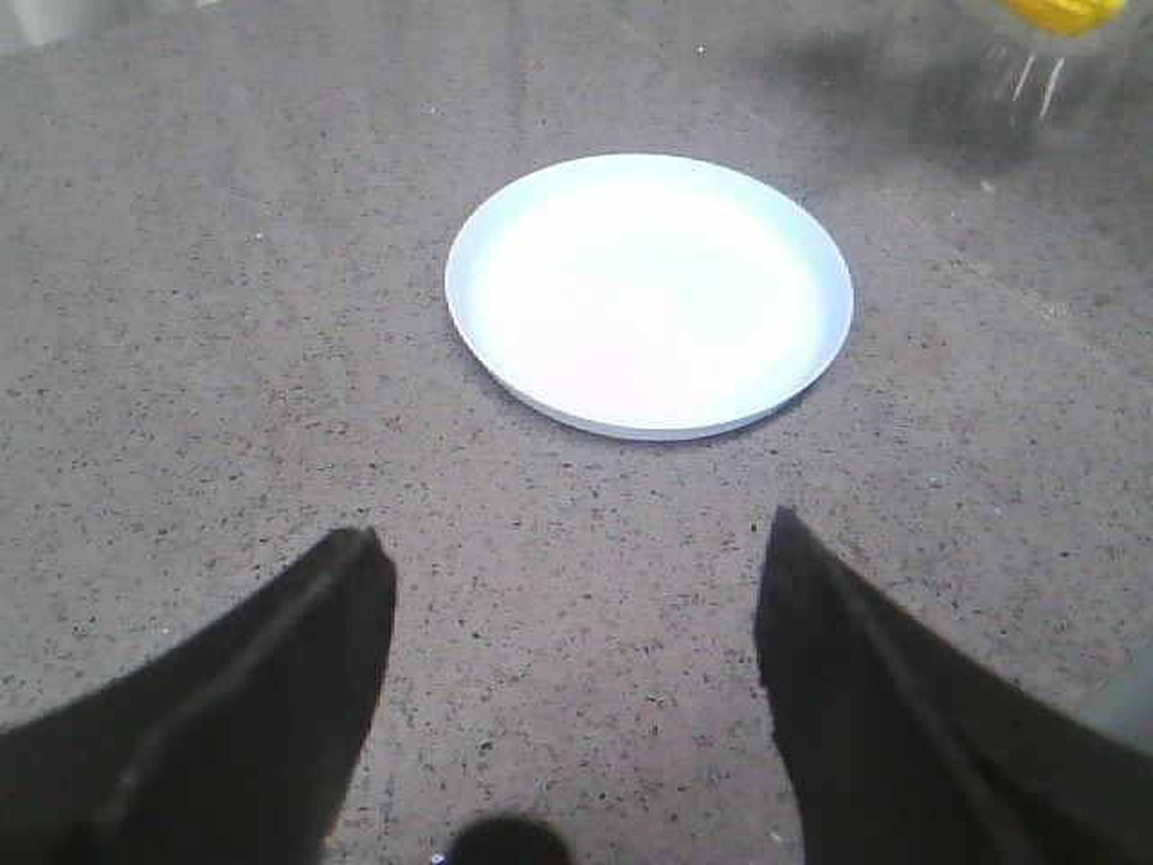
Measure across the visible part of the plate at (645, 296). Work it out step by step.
True span ≈ 17.9 cm
Edges: (447, 297), (853, 297)
Span in pixels = 853 − 447 = 406 px
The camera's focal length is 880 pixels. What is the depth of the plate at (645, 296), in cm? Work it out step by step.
Distance from the camera = focal length × true span / span in pixels = 880 × 17.9 / 406 = 38.8 cm
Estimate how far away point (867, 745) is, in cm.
8.6
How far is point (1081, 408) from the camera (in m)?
0.373
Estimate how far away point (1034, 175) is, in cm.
48.0
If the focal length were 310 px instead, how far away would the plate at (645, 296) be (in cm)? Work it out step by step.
Distance from the camera = focal length × true span / span in pixels = 310 × 17.9 / 406 = 13.7 cm
